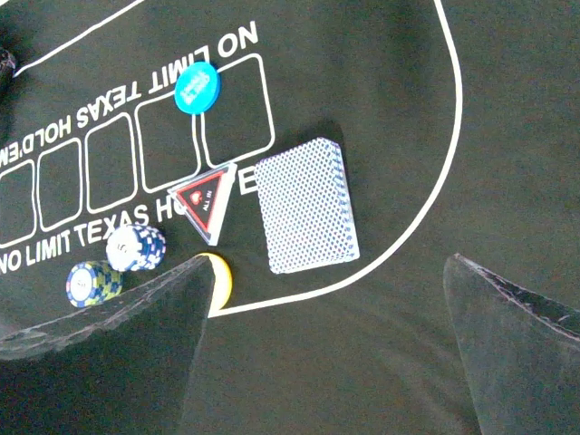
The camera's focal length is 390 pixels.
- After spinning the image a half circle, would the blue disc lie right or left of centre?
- Right.
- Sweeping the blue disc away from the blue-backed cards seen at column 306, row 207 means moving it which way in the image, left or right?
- Left.
